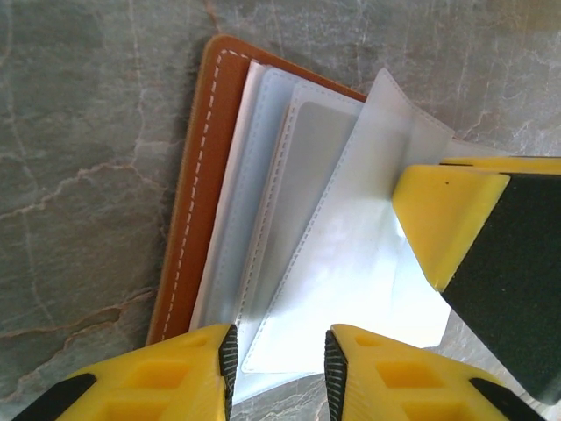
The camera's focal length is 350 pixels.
how far away is the point at 120,375 from the camera in this shot
Answer in a sentence. The camera is separated from the point at 120,375 by 6.4cm.
Distance from camera to the point at 468,77: does it exceed 30cm? (yes/no) no
Give the depth of the point at 155,55 relative to the camera. Answer in a sentence. The point at 155,55 appears at a camera distance of 7.1cm.
What's the depth of the point at 244,69 in this frame? Answer in a sentence. Seen from the camera, the point at 244,69 lies at a depth of 8.1cm.
Determine the distance from the point at 423,331 to the point at 109,267. Answer in a sentence. The distance separating the point at 423,331 and the point at 109,267 is roughly 14.8cm.
Estimate the extra distance from the camera to the point at 423,331 compared with the point at 529,240. Answer in a sentence. Behind the point at 529,240, at a greater camera distance, sits the point at 423,331, by 9.1cm.
does the camera sit more than 10cm from the point at 109,267
(yes/no) no
Tell me how far it is between the point at 155,55 and the point at 468,77. Answer in a sentence. In the real scene, the point at 155,55 and the point at 468,77 are separated by 12.2cm, point to point.
